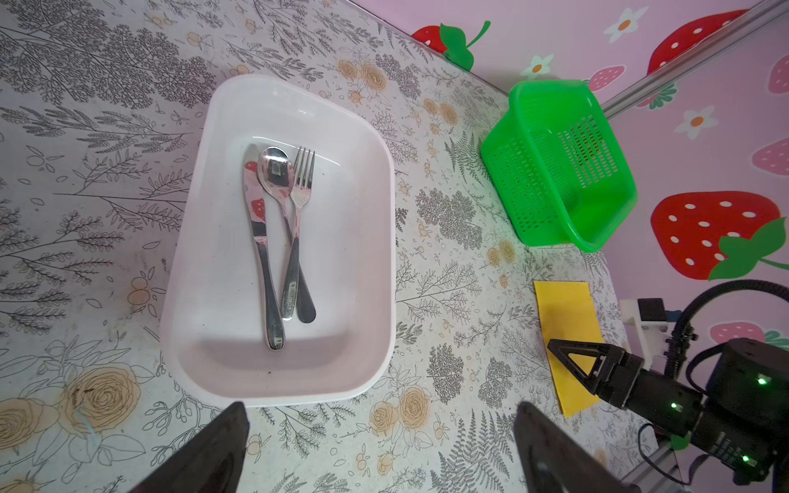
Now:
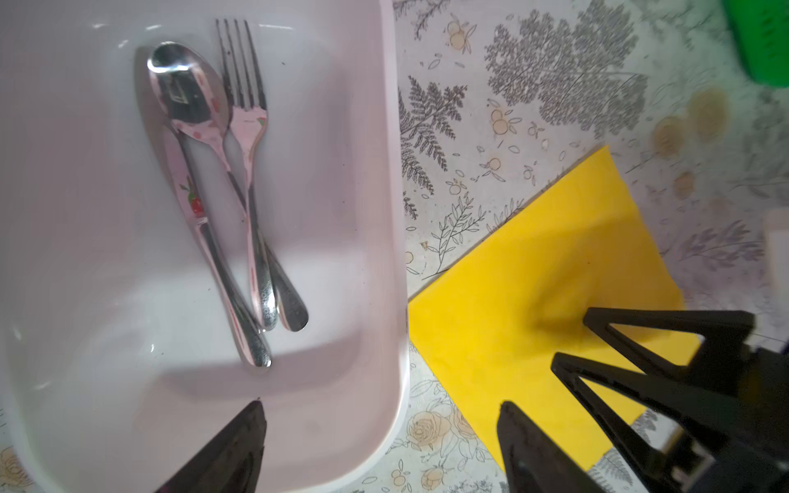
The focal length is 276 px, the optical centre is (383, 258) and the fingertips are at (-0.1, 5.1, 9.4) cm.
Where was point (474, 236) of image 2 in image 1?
[411, 285]
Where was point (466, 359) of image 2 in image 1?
[409, 363]
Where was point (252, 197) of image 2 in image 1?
[298, 232]
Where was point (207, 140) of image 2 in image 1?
[277, 197]
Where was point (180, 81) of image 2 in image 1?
[280, 165]
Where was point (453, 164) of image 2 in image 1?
[401, 244]
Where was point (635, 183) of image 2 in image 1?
[483, 275]
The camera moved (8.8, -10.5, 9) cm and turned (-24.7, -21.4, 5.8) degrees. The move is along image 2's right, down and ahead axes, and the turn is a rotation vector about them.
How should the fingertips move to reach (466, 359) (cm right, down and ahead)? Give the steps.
In image 1: (409, 363)
Lens distortion: small
Without the rotation = (409, 363) rotated by (24.7, 21.4, -5.8) degrees = (523, 234)
Disparity in y = 234 - 359 = -125 px
Pixels from centre = 234 - 258 = -24 px
Depth = (focal length · move down - pixels from centre · move ahead) / disparity = (276 · (-10.5) - (-24) · 9) / (-125) = (-2898 - (-216)) / (-125) = -2682 / (-125) = 21.5 cm
Right of the camera ≈ 6.5 cm
Down from the camera ≈ 7.3 cm
From the fingertips = (right, down, depth) - fingertips = (6.5, 7.3, 21.5) - (-0.1, 5.1, 9.4) = (6.6, 2.2, 12.1) cm
Between the fingers? no
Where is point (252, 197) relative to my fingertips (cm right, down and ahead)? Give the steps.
In image 1: (298, 232)
Lens distortion: small
Without the rotation = (298, 232) rotated by (24.7, 21.4, -5.8) degrees = (392, 106)
Disparity in x = 392 - 252 = 140 px
Pixels from centre = 392 - 383 = 9 px
Depth = (focal length · move right - pixels from centre · move ahead) / disparity = (276 · 8.8 - 9 · 9) / 140 = (2428.8 - 81) / 140 = 2347.8 / 140 = 16.8 cm
Right of the camera ≈ -7.9 cm
Down from the camera ≈ -3.5 cm
From the fingertips = (right, down, depth) - fingertips = (-7.9, -3.5, 16.8) - (-0.1, 5.1, 9.4) = (-7.8, -8.6, 7.4) cm
Between the fingers? no
